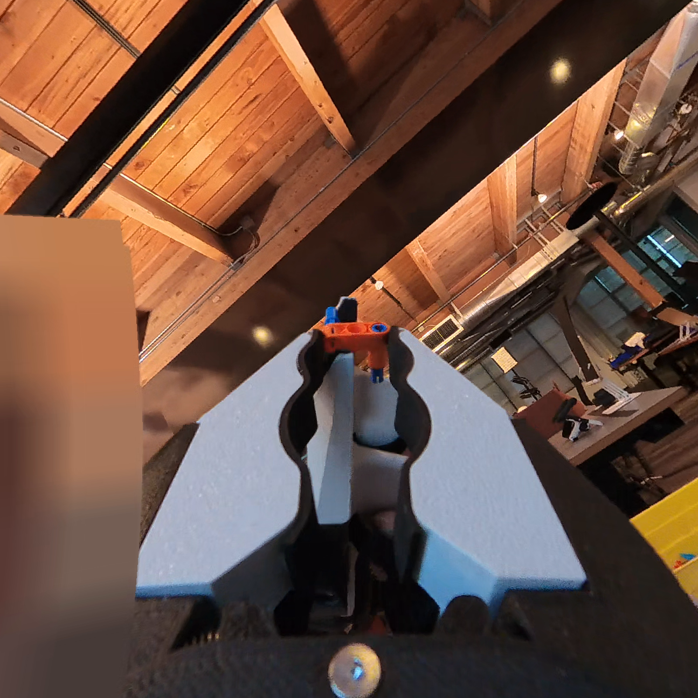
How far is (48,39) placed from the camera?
204.8 cm

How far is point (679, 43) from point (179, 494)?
520.6 cm

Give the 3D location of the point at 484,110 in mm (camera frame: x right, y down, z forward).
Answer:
(916, -1589, 2974)

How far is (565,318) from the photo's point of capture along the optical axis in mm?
2065

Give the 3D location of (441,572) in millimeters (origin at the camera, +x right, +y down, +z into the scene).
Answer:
(15, 36, 67)

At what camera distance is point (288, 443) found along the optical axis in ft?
0.290

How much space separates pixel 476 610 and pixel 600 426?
81.86 inches

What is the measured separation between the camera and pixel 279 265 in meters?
3.439

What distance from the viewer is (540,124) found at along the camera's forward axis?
9.287 ft

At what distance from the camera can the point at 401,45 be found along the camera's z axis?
10.098 feet

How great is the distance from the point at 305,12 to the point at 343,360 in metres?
3.081

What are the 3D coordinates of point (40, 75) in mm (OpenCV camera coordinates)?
(-1419, -1252, 2126)

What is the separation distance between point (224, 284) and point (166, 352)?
77.1 centimetres

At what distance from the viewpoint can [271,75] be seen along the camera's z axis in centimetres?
274.8

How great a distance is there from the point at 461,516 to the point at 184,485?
1.95 inches

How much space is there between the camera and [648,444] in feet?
14.293

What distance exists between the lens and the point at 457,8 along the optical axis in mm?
3121
